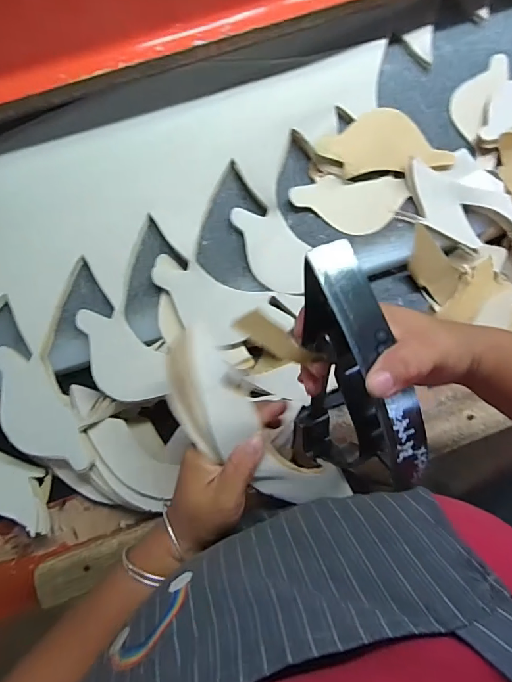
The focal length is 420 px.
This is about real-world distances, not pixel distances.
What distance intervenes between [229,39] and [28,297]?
37.2 cm

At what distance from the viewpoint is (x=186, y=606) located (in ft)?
0.813

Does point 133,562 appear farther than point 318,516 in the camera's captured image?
Yes

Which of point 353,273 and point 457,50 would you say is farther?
point 457,50

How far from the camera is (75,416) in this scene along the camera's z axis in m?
0.460

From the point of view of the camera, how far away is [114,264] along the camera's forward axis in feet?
1.632

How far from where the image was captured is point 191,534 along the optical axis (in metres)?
0.333

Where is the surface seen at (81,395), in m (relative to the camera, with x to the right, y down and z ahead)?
(-0.203, 0.063, 0.493)

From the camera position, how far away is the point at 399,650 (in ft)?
0.621

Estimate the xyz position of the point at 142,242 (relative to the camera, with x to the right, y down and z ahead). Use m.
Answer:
(-0.137, -0.119, 0.511)

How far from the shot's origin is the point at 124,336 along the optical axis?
0.473 meters

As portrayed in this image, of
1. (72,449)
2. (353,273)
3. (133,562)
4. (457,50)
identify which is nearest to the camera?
(353,273)

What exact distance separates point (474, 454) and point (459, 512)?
3.745 feet

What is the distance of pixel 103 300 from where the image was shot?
49.9cm

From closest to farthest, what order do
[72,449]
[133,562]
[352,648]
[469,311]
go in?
1. [352,648]
2. [133,562]
3. [72,449]
4. [469,311]

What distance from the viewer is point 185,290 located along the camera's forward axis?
484 mm

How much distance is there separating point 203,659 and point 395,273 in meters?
0.463

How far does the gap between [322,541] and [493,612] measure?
98 mm

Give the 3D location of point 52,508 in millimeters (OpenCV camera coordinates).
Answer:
(-221, 183, 462)

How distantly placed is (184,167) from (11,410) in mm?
345

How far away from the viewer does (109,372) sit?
1.517 feet

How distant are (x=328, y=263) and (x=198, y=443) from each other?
177 millimetres

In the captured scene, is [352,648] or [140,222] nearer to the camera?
[352,648]
